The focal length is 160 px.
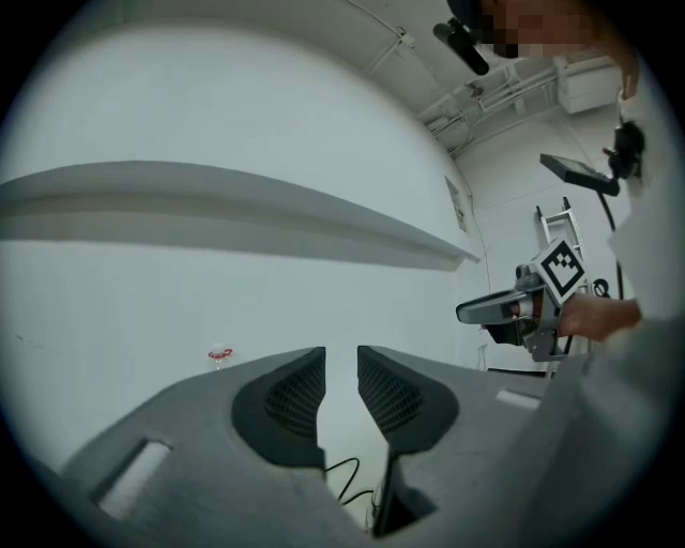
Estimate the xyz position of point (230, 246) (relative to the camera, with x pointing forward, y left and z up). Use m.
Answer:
(0.396, 0.314, 0.073)

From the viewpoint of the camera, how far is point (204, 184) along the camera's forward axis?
0.300 meters

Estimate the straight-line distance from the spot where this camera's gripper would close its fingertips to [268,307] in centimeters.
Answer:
40.2

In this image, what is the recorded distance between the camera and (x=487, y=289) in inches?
59.45

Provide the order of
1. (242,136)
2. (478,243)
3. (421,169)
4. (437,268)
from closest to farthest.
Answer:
(242,136) → (421,169) → (437,268) → (478,243)

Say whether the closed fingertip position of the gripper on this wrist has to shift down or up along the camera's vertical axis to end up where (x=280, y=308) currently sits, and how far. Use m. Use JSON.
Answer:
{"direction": "down", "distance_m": 0.055}

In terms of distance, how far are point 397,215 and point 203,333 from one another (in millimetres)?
745

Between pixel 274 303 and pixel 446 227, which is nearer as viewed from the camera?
pixel 274 303

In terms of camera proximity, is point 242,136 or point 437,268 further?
point 437,268

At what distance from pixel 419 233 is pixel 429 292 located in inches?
16.59

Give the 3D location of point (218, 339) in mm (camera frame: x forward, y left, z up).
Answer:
(352, 332, -180)

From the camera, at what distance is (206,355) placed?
1.064ft

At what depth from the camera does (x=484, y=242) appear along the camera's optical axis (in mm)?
1554

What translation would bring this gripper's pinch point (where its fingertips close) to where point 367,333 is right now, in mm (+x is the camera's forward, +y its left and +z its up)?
(524, -93, -196)

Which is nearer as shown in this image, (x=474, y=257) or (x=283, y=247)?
(x=283, y=247)

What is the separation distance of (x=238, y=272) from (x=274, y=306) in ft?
0.469

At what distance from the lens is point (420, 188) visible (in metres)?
0.786

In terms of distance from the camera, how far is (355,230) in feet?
2.153

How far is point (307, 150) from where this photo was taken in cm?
40.0

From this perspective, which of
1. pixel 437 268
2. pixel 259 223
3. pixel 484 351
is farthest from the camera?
pixel 484 351

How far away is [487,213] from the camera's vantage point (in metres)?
1.504

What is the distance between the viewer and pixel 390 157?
66.4cm

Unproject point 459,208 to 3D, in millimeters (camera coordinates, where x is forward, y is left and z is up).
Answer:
(1319, -1143, 635)

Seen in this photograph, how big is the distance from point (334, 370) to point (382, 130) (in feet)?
3.822

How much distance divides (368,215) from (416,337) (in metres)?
0.716

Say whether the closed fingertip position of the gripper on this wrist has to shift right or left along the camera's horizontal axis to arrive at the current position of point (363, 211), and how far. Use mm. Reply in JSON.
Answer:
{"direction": "right", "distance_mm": 61}

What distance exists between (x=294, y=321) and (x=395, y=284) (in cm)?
50.2
